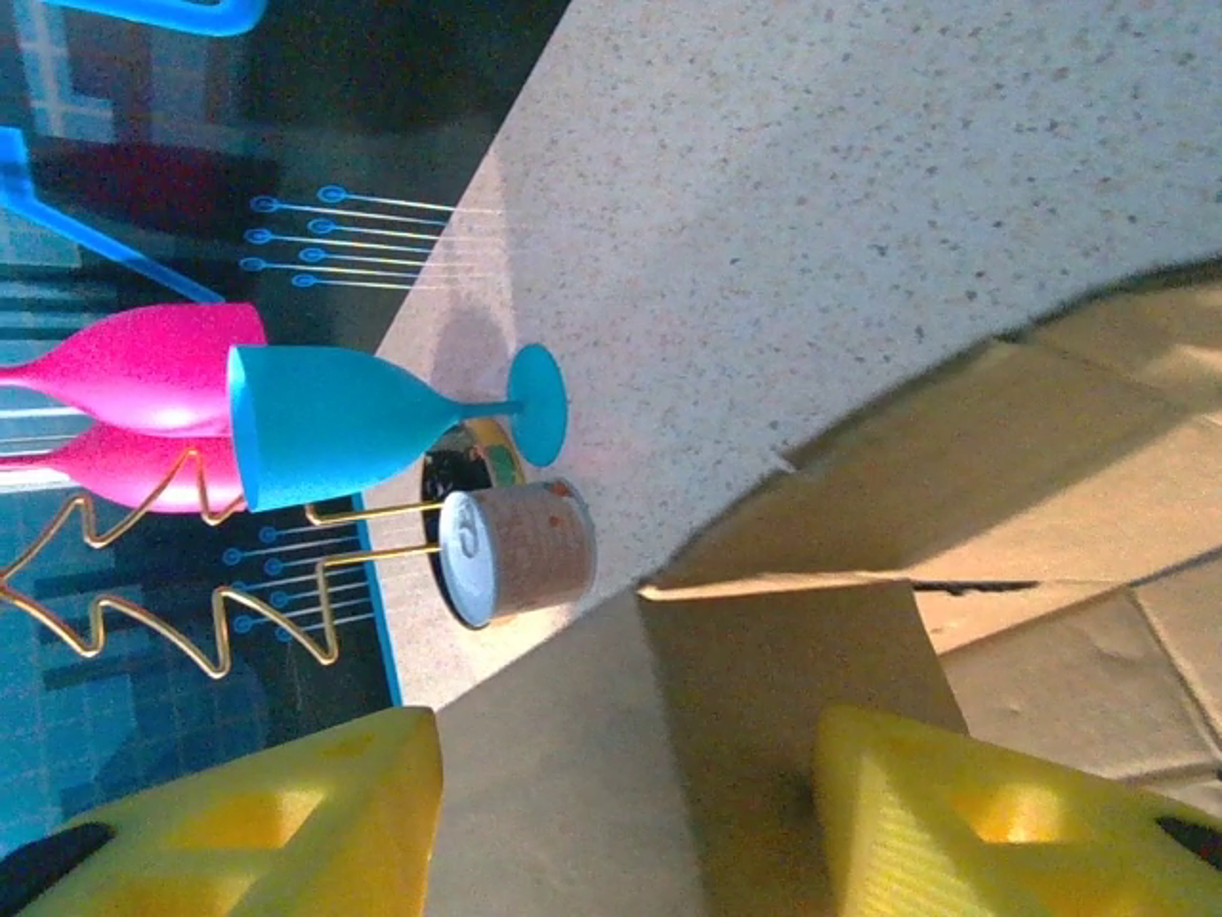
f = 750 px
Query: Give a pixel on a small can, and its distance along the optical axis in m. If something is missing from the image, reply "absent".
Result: 518,554, 0.394 metres
